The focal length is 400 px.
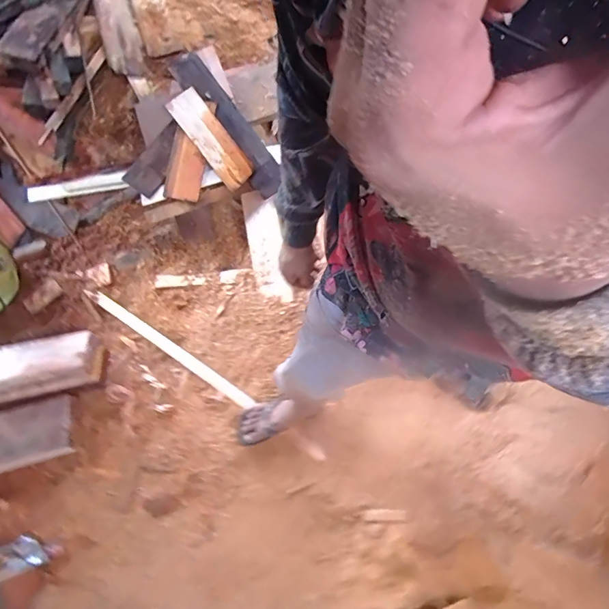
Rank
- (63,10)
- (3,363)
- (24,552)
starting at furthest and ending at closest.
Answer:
(63,10), (3,363), (24,552)

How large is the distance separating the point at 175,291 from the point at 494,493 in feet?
3.94

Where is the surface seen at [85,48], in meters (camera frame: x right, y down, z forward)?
(-0.812, -0.949, 1.473)

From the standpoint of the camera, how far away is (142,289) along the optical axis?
144.0cm

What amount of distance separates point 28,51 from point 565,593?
2.23m

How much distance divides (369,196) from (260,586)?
1.07m

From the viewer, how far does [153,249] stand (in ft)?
4.89

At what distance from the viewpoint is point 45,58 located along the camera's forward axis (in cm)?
134.9

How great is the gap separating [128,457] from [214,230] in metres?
0.82

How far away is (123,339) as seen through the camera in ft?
4.37

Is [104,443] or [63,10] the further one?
[63,10]

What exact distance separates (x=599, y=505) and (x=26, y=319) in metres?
1.88

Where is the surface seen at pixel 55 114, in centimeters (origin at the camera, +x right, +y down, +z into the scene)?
(-87.4, -66.8, 139.4)

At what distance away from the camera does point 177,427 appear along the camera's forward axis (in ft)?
4.01

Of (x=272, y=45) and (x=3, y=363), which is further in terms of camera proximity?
(x=272, y=45)

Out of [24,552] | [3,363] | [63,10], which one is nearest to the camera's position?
[24,552]

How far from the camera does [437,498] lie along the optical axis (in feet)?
3.62

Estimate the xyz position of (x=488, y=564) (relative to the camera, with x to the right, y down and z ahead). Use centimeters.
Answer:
(47.2, 66.8, 101.8)

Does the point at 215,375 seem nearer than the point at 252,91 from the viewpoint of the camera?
Yes

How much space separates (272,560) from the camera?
3.442 ft

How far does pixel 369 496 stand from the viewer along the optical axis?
43.65 inches

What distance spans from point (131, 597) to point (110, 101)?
1.63m

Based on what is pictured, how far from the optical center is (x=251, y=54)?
1.59 m
